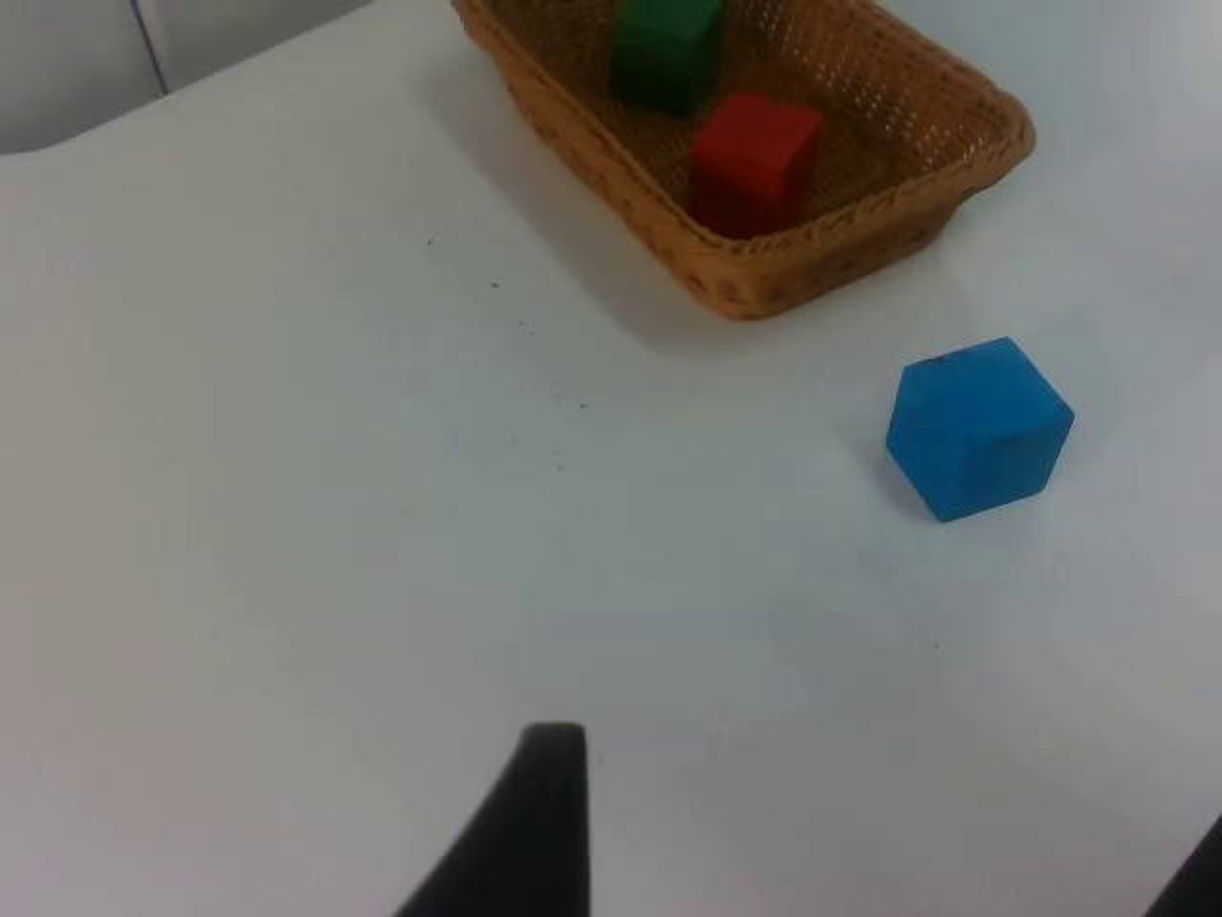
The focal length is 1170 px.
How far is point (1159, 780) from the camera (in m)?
0.420
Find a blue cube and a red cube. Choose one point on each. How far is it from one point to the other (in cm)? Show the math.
Blue cube: pixel (978, 428), depth: about 46.3 cm
Red cube: pixel (755, 161), depth: about 55.6 cm
Offset across the image: about 15.2 cm
Depth offset = 55.6 - 46.3 = 9.3 cm
Total distance = sqrt(offset across the image^2 + depth offset^2) = sqrt(15.2^2 + 9.3^2) = 17.8 cm
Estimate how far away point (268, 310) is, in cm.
58.5
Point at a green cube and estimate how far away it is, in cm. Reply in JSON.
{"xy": [665, 48], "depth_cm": 63.2}
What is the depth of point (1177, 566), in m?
0.479
